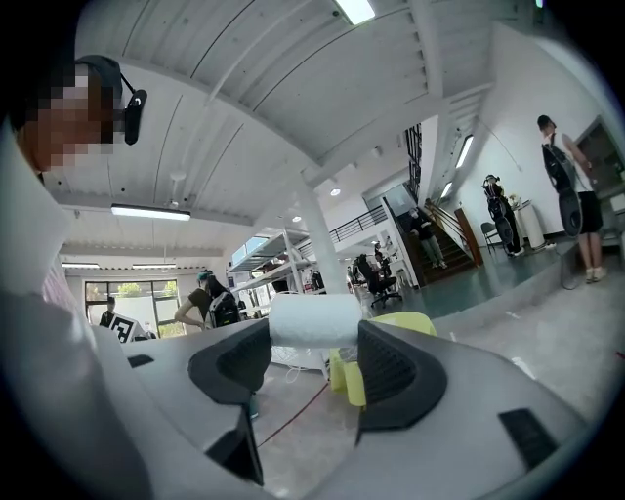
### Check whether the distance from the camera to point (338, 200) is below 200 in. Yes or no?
No.

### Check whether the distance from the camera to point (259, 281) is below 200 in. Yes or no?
Yes.

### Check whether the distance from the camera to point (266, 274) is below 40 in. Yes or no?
No.

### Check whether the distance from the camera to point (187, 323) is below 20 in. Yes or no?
No.

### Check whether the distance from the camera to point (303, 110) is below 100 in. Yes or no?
Yes.

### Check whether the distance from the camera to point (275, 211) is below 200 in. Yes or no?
Yes.

